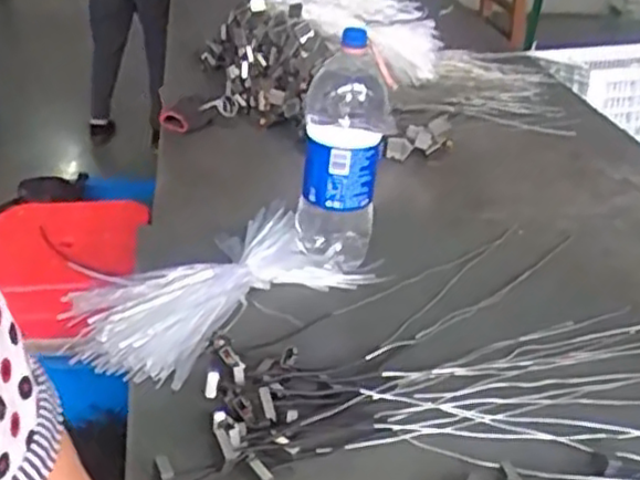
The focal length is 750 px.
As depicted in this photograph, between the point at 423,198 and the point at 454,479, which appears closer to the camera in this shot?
the point at 454,479

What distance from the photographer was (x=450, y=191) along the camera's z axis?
137.9 centimetres

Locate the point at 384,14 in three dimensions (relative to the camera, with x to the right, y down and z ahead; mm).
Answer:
(212, -746, 2481)

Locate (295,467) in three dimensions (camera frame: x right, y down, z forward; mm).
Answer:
(-24, 225, 739)

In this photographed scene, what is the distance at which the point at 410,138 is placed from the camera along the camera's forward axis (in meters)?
1.440

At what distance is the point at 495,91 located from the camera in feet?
6.135

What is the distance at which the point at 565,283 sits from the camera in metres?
1.165

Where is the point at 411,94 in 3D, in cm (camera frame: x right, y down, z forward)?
(20.6, -32.7, 168.7)

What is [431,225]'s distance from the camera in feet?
4.363

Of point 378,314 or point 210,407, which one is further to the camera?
point 378,314

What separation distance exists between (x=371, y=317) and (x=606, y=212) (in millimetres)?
503

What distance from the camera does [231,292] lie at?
0.954 m

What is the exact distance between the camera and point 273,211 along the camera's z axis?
106.5cm

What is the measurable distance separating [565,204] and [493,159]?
23.5 cm

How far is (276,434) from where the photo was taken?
2.430 ft

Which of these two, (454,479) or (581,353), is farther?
(581,353)

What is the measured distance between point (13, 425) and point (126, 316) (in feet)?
1.894

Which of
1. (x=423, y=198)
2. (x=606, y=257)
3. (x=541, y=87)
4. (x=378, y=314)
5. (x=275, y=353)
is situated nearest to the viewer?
(x=275, y=353)

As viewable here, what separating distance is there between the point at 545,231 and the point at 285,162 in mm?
494

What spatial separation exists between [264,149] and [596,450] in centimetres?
88.9

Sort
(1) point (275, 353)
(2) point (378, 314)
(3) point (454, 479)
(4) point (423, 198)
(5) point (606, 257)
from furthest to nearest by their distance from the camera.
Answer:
1. (4) point (423, 198)
2. (5) point (606, 257)
3. (2) point (378, 314)
4. (1) point (275, 353)
5. (3) point (454, 479)

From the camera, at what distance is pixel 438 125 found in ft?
4.778

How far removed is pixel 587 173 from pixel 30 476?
4.313ft
